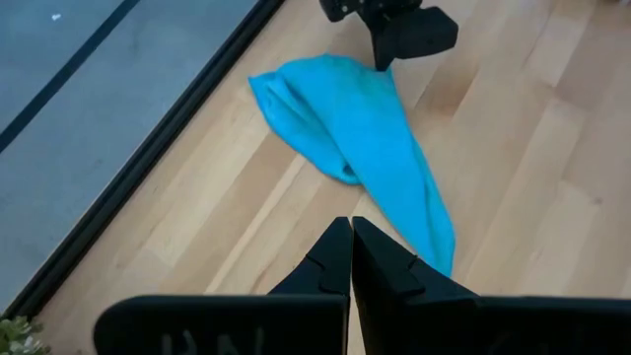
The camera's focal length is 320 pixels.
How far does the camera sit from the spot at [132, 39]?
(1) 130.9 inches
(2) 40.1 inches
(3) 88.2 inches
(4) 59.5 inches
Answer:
(4) 59.5 inches
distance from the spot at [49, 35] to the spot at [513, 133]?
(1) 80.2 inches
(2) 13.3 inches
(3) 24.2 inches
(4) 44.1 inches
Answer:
(1) 80.2 inches
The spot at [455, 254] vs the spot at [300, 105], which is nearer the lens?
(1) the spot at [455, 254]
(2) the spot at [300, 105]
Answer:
(1) the spot at [455, 254]
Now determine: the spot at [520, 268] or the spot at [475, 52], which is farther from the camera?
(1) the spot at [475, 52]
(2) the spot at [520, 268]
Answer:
(1) the spot at [475, 52]
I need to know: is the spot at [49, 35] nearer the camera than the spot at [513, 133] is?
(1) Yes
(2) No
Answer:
(2) No
